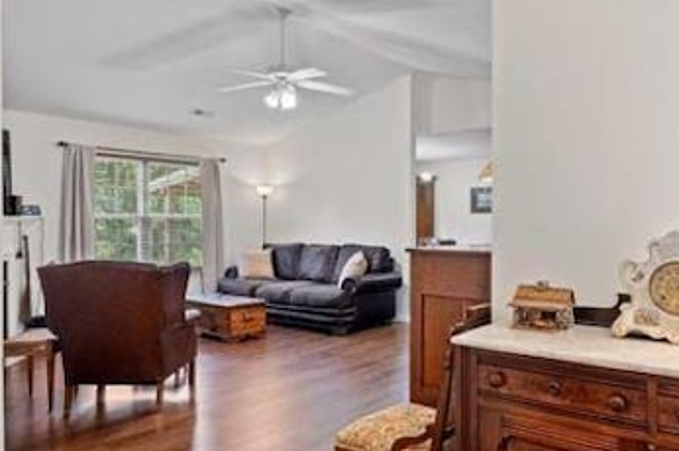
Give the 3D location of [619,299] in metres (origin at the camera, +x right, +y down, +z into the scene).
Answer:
(0.97, 0.26, 1.92)

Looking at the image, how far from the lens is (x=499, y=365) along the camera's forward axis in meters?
1.72

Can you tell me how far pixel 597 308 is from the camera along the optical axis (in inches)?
77.6

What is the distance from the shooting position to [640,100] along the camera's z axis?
1.95 m

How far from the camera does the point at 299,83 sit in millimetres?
5304

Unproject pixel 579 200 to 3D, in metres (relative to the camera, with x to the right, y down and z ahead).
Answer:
(0.91, -0.09, 2.11)

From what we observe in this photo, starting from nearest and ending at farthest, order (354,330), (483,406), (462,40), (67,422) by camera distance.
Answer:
(483,406)
(67,422)
(462,40)
(354,330)

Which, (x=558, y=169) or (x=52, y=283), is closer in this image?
(x=558, y=169)

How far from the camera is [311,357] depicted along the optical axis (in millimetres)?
5461

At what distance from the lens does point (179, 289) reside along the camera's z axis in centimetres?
419

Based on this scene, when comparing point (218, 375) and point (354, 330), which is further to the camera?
point (354, 330)

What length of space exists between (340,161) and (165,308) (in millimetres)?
4411

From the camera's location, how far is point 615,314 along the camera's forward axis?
191 centimetres

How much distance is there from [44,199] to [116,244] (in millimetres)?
1059

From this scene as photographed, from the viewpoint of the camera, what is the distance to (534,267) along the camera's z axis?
2.22 m

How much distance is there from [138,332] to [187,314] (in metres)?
0.66

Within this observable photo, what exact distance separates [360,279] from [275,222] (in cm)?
259

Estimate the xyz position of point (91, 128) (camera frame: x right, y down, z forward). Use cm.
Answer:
(-294, -116, 723)

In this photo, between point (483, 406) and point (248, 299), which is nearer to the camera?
point (483, 406)

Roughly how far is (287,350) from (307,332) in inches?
37.3

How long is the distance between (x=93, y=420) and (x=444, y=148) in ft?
19.7

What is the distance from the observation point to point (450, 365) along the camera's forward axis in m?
1.96

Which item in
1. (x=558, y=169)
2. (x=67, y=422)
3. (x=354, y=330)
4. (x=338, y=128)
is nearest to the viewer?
(x=558, y=169)
